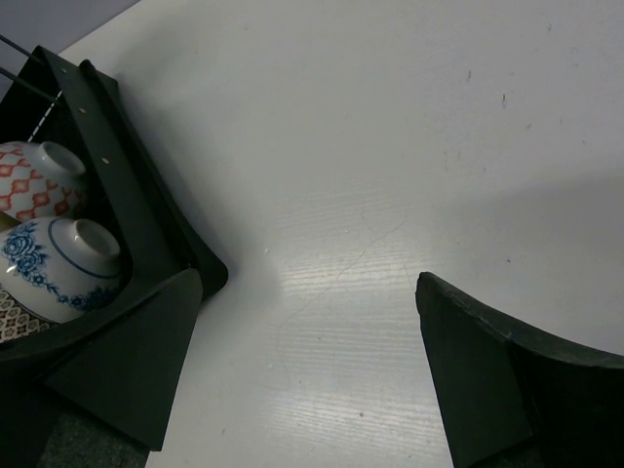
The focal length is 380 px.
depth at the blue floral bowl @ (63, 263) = 12.7 in
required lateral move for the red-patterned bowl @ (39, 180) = Left
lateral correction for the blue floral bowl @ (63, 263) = Left
